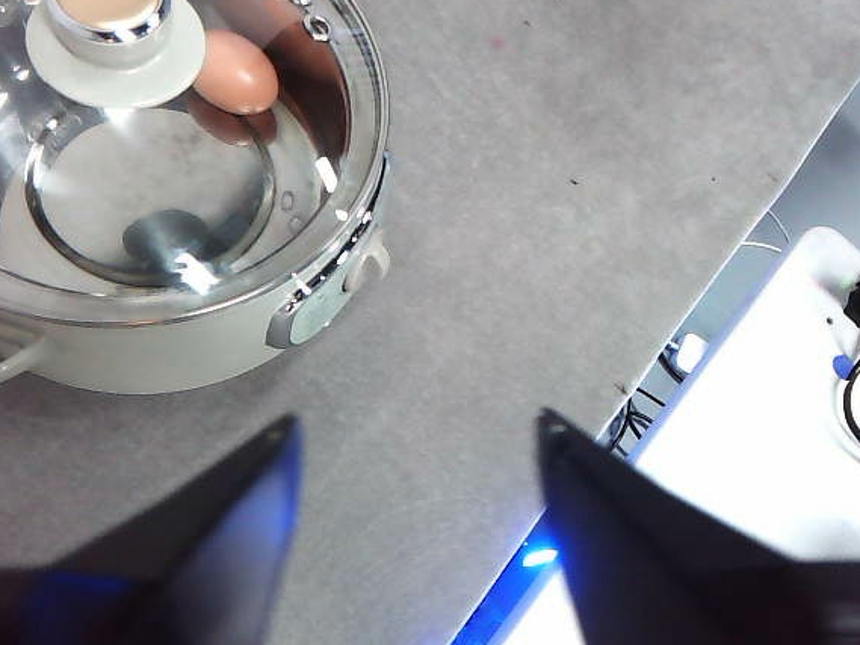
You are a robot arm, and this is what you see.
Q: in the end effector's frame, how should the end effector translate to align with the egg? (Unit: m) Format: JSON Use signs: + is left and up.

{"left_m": 0.105, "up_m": 0.053}

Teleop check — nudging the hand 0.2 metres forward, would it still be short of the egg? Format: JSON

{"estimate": true}

